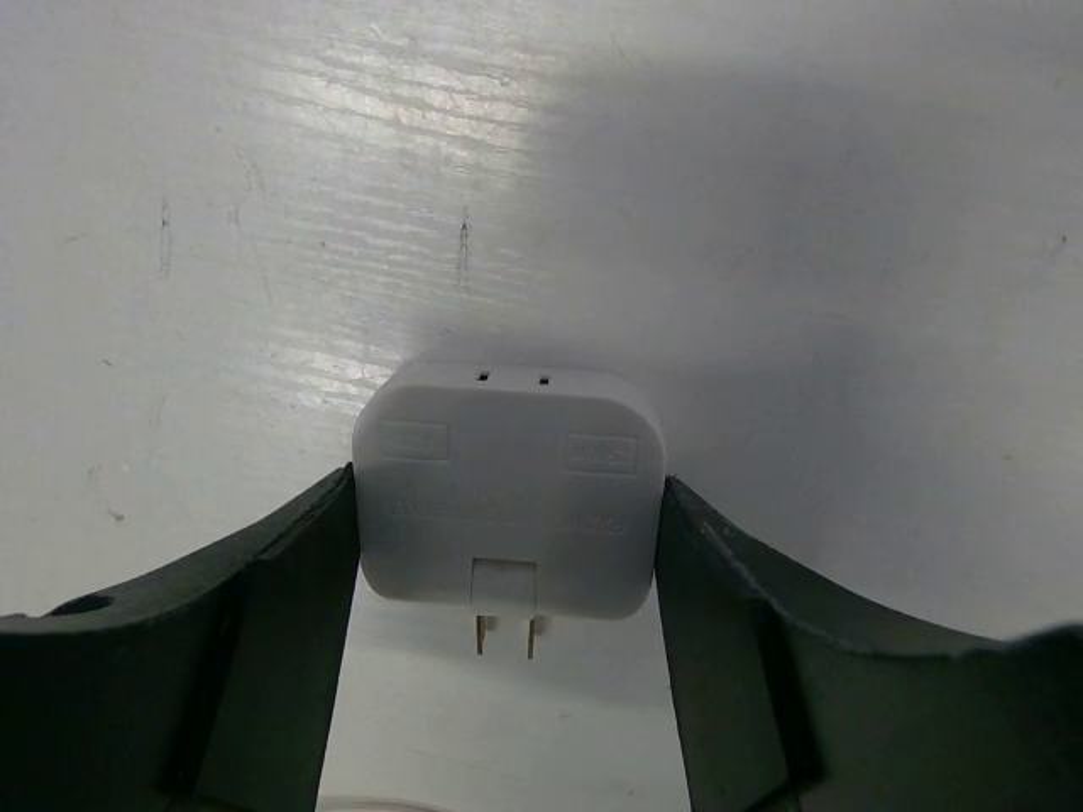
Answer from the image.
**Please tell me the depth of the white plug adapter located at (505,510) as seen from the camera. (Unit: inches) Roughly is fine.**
Around 5 inches

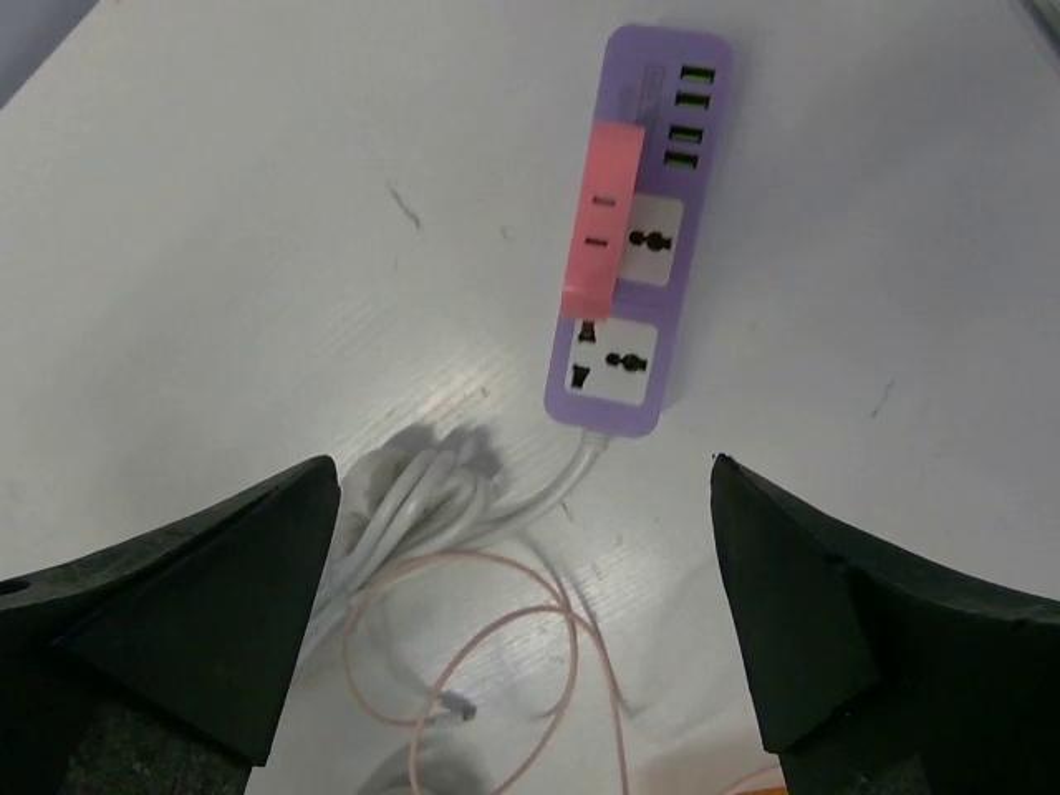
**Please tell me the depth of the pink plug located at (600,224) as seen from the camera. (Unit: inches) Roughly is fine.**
Around 9 inches

